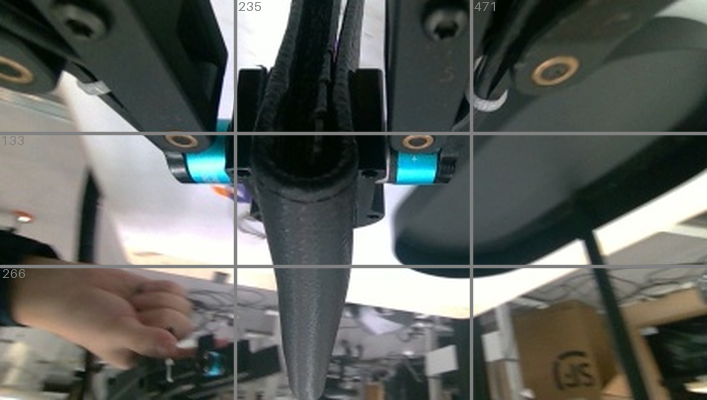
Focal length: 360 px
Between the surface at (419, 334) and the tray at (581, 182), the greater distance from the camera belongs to the surface at (419, 334).
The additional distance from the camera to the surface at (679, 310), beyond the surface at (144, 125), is 1.97 meters.
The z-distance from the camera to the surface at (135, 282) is 0.33 meters.
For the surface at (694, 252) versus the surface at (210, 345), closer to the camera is the surface at (210, 345).
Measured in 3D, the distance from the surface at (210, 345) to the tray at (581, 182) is 0.33 meters.
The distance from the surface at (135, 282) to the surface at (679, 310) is 2.73 meters.
